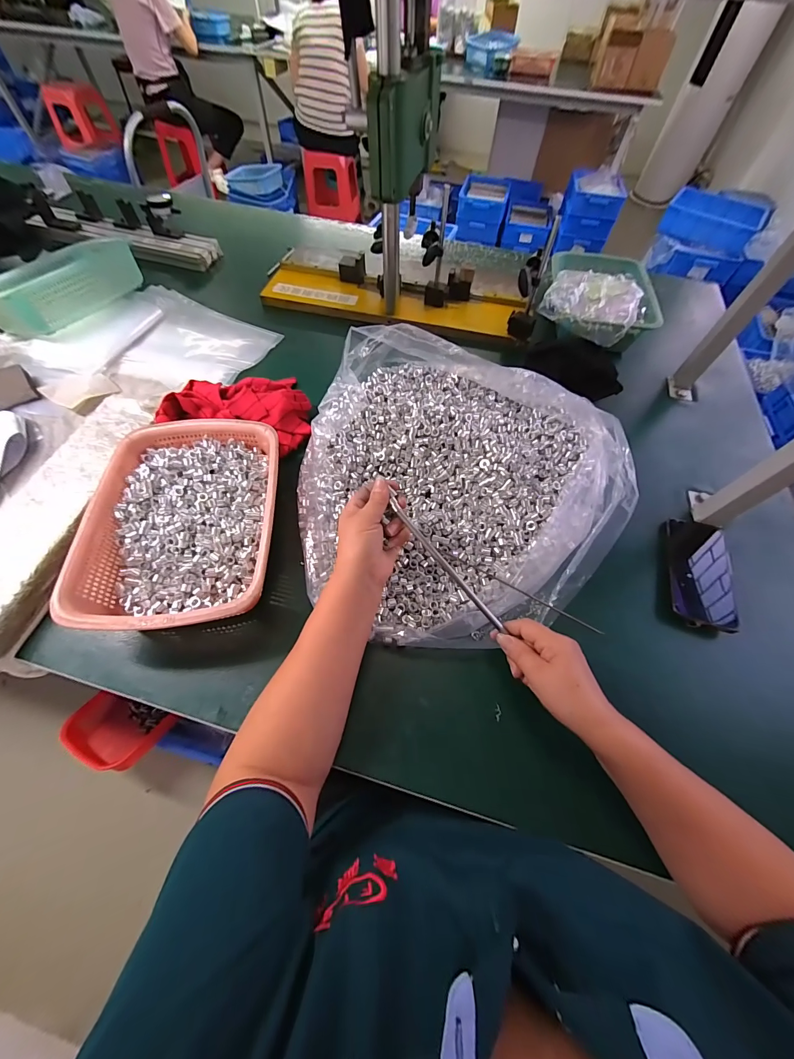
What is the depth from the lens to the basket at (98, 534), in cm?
45.6
